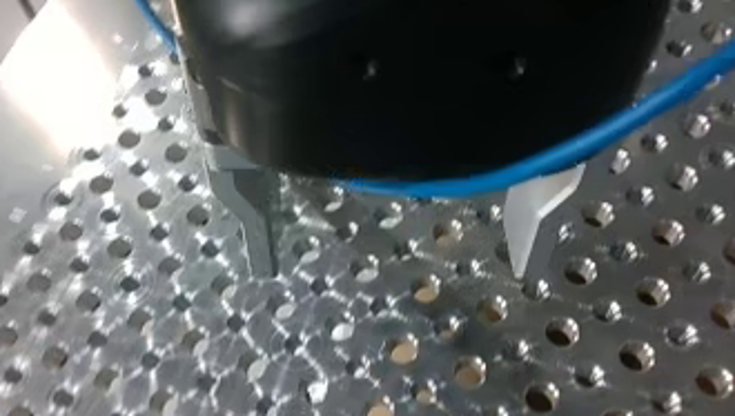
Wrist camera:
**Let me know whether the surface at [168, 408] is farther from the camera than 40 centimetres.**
No.

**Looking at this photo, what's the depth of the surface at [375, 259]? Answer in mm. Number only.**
210

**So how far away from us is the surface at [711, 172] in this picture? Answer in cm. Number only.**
21.0

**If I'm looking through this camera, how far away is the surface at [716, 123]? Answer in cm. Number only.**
21.8

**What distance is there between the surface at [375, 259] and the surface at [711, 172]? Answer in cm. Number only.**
10.5

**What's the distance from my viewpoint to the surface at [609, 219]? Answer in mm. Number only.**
207

